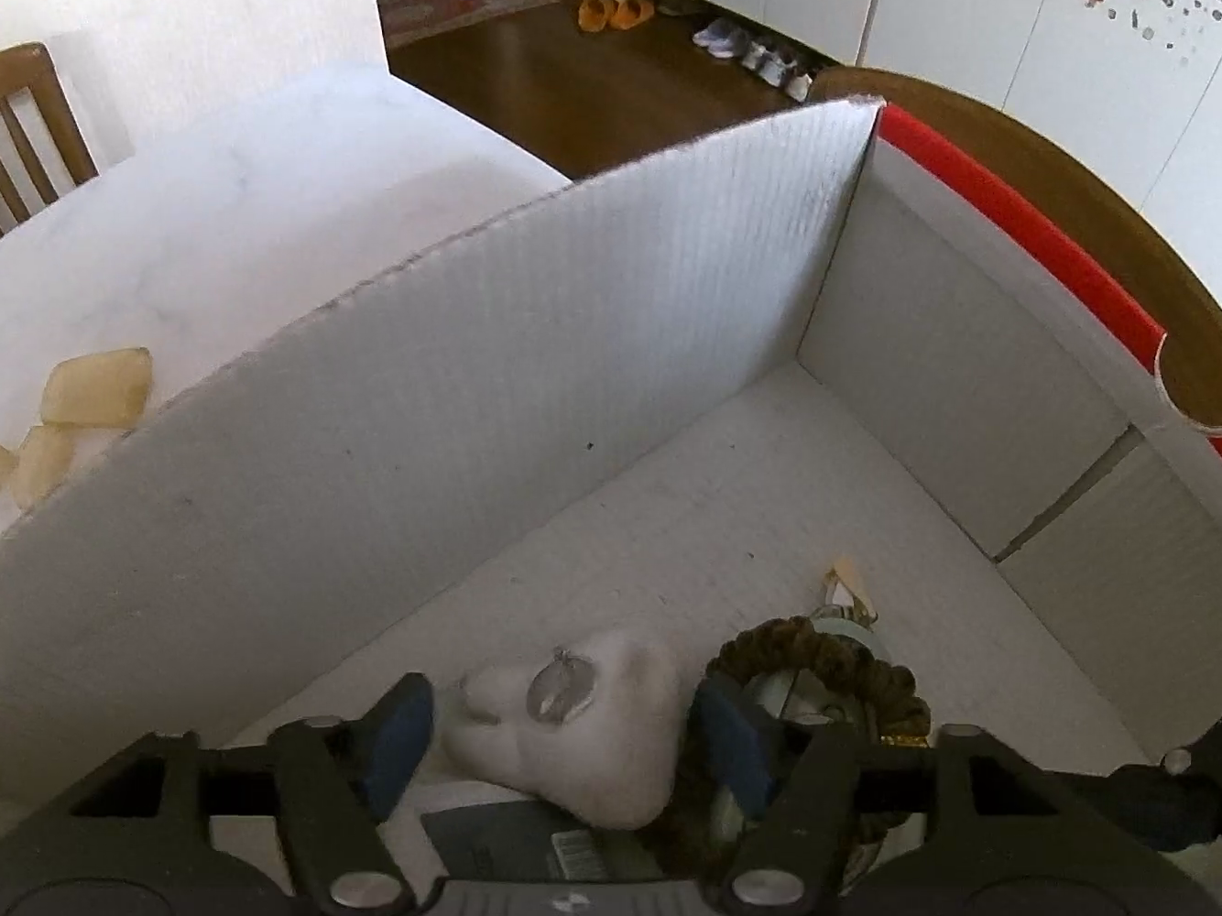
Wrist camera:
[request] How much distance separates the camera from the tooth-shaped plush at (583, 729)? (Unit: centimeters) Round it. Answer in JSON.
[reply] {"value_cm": 15}
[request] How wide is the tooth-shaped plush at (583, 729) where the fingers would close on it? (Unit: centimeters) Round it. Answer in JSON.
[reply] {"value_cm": 4}
